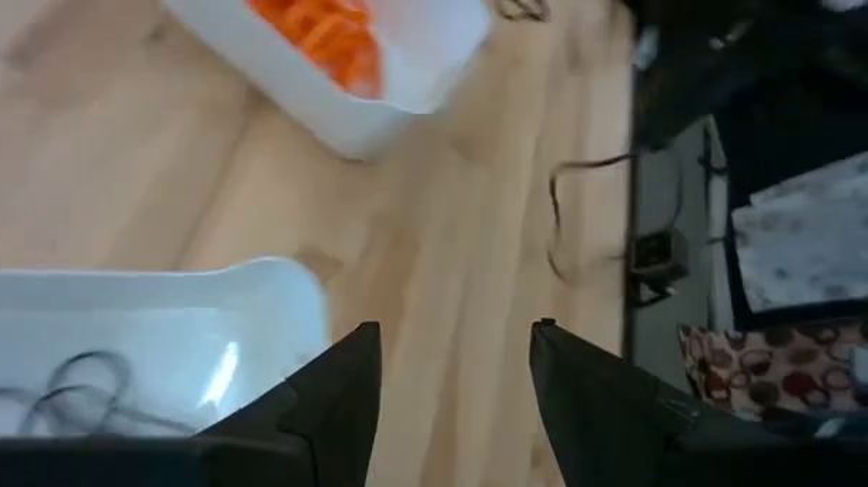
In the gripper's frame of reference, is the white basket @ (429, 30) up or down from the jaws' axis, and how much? 10.3 cm up
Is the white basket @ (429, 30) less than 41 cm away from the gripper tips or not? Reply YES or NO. YES
